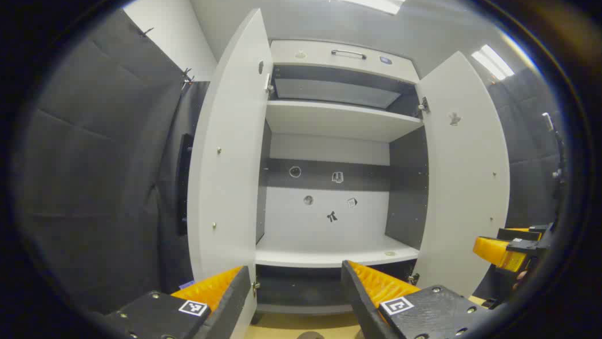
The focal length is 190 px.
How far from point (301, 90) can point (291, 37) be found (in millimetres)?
260

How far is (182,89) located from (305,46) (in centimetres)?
114.8

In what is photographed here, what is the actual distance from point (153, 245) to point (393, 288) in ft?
3.427

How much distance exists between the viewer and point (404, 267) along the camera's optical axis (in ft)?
1.463

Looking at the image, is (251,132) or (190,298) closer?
(190,298)

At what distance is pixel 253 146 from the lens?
0.351 meters

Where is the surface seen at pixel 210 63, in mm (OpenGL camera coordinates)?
(-1314, 1812, -2045)

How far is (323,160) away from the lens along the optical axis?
670 mm

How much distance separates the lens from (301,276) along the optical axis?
23.72 inches

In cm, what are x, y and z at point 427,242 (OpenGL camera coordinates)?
(35.9, -22.6, -38.3)

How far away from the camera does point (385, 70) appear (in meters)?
0.506

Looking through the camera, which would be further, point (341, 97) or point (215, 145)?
point (341, 97)

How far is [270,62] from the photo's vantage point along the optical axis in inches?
17.50

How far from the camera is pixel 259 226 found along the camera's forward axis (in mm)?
527

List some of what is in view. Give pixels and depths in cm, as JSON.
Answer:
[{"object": "white shoe cabinet", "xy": [335, 121], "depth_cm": 55.5}, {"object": "handle", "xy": [347, 53], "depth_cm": 51.2}]

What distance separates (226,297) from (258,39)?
0.454 metres

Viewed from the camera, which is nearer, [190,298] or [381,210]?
[190,298]

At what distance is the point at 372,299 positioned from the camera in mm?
80
